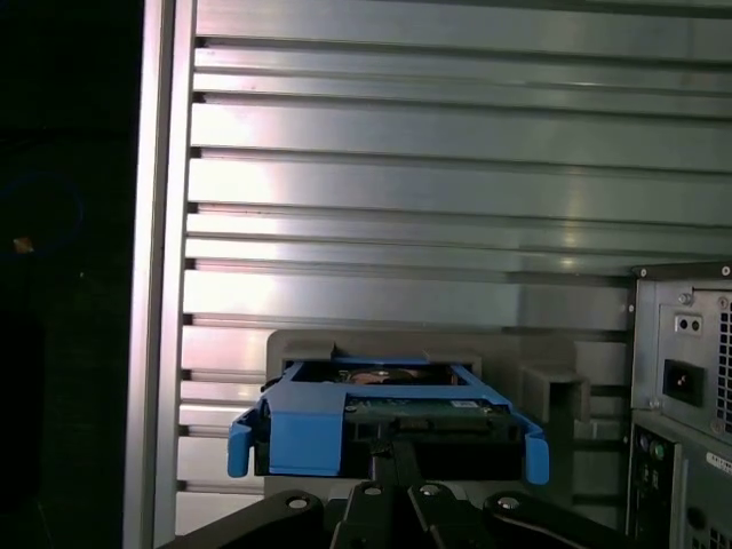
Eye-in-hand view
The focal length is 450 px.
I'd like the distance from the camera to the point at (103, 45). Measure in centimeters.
111.6 cm.
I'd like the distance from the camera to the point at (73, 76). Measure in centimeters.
111.5 cm.
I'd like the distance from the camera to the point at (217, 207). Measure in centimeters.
32.3 cm.
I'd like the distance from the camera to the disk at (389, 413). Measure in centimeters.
17.7 cm.
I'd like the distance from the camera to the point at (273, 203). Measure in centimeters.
32.3 cm.
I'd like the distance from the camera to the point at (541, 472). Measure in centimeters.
15.9 cm.
